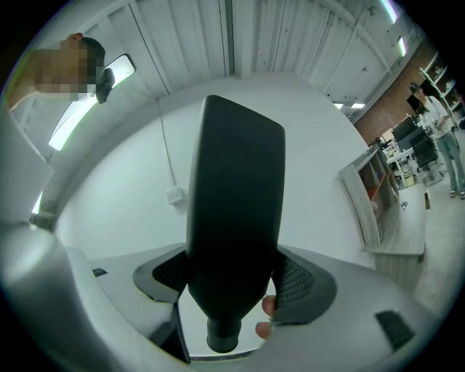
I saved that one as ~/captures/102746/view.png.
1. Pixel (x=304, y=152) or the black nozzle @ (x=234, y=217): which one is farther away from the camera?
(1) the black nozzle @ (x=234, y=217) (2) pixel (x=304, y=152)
2
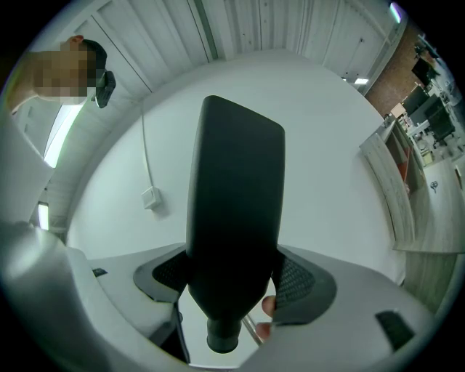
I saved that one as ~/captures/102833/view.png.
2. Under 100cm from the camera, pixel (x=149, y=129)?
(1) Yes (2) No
1
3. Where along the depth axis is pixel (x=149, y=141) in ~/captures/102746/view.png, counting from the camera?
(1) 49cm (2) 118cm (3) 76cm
3
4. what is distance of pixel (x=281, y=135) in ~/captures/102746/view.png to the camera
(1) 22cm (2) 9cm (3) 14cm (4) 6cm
2
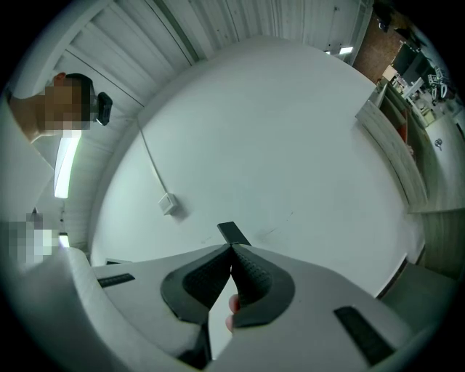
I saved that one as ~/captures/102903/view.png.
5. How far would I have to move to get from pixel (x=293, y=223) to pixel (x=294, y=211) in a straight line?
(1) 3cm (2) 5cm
2
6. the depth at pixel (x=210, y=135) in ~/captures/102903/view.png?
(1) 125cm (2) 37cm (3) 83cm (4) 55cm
4
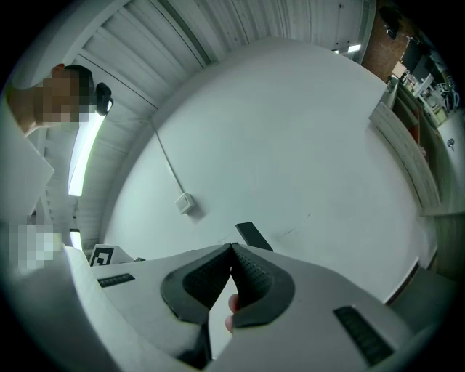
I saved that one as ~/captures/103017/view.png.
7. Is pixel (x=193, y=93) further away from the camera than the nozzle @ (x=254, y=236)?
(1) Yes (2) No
1
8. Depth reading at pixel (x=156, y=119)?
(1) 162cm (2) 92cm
2
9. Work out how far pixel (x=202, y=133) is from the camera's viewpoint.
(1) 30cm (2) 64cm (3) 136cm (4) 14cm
2
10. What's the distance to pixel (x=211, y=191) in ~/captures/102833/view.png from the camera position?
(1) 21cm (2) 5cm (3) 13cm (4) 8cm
4
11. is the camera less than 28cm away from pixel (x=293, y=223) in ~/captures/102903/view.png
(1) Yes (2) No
2
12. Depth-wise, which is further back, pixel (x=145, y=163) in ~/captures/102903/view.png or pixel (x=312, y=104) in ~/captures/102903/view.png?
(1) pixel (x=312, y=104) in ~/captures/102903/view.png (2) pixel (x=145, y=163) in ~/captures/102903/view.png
2
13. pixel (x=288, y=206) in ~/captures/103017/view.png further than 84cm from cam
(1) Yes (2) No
2
